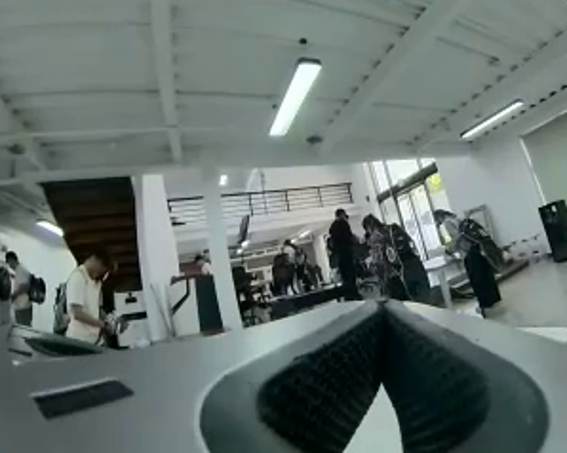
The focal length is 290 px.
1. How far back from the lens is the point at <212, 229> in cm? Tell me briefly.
Its depth is about 372 centimetres.
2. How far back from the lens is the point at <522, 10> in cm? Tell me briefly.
Its depth is about 151 centimetres.
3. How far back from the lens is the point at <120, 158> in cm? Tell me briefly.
Its depth is about 345 centimetres.
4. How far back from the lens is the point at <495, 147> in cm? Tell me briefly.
Its depth is about 396 centimetres.
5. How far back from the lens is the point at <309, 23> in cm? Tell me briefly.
Its depth is about 184 centimetres.
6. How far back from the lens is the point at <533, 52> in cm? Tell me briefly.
Its depth is about 211 centimetres.
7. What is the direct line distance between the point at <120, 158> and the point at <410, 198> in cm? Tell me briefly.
roughly 435 centimetres
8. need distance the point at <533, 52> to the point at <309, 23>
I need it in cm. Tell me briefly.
287 centimetres
